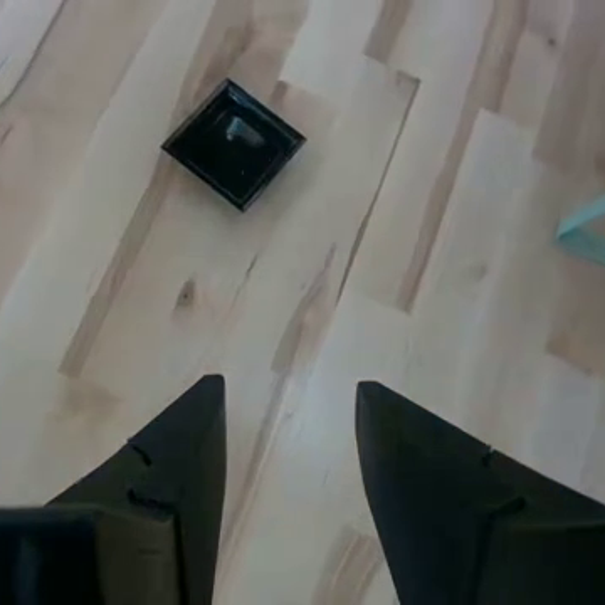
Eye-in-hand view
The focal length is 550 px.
What's the distance from my viewpoint to the glossy black mini plate?
a) 167.0 centimetres
b) 32.4 centimetres
c) 96.7 centimetres
d) 56.0 centimetres
b

width check, the glossy black mini plate vs 3 centimetres: is it wider
a) No
b) Yes
b

